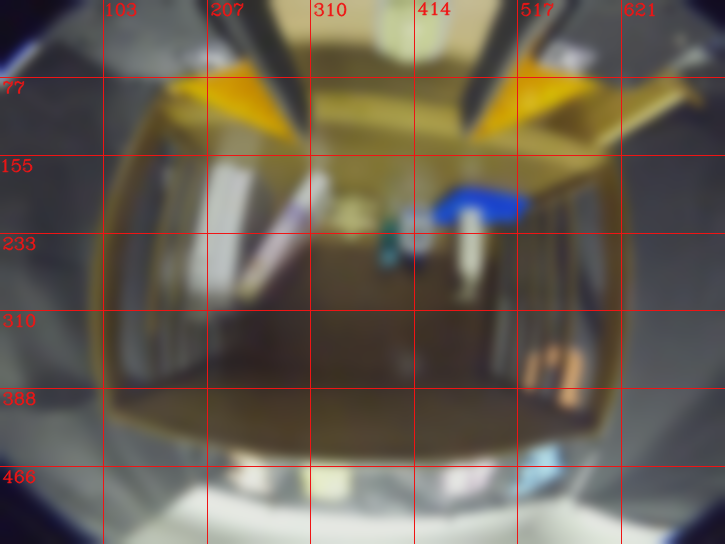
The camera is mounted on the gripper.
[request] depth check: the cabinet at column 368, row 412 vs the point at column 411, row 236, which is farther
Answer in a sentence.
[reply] That's the point at column 411, row 236.
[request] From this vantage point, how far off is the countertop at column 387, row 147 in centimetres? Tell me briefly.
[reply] 34.4 centimetres.
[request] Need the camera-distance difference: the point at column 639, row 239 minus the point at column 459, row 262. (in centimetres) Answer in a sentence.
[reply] Depth difference is 31.3 centimetres.
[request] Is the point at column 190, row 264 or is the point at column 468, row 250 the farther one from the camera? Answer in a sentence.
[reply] The point at column 468, row 250 is further.
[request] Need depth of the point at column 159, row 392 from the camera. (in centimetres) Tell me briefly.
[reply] About 29.0 centimetres from the camera.
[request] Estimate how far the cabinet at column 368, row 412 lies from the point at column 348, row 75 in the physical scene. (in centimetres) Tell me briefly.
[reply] About 49.9 centimetres, straight-line.
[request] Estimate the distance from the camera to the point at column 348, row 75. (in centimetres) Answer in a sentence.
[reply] Its depth is about 31.6 centimetres.
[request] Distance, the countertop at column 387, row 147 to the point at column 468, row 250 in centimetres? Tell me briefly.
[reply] ~27.0 centimetres
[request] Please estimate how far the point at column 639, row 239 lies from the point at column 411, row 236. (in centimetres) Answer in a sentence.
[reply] The distance is about 107.1 centimetres.
